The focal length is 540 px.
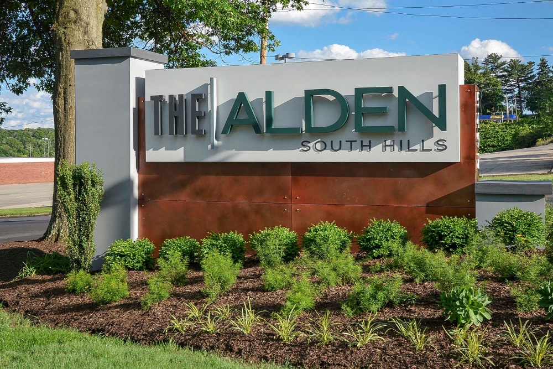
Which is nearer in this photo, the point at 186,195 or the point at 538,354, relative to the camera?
the point at 538,354

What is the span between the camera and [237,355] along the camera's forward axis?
5.54m

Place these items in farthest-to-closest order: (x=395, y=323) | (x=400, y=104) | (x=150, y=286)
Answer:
1. (x=400, y=104)
2. (x=150, y=286)
3. (x=395, y=323)

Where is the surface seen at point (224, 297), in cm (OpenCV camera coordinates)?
(-69, 150, 715)

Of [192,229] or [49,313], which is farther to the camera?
[192,229]

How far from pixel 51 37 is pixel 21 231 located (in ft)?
22.1

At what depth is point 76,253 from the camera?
9164 millimetres

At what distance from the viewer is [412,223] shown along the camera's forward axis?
916 cm

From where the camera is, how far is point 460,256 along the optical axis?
26.7 feet

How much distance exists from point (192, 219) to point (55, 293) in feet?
9.17

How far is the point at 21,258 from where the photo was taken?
11367mm

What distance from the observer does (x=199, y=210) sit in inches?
400

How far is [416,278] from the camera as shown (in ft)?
23.1

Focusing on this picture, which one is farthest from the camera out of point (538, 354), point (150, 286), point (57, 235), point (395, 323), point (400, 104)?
point (57, 235)

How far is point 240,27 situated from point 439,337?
1523 centimetres

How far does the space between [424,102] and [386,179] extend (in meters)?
1.43

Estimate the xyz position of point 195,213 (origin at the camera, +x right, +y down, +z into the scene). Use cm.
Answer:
(-153, 55, 1019)

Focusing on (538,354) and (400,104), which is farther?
(400,104)

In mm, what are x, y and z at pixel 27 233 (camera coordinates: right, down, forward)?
(-8415, 1644, 18203)

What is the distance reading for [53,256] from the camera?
395 inches

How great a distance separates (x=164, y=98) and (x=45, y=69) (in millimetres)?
11541

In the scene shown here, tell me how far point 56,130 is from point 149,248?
528 cm

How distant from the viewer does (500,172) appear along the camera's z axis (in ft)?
117
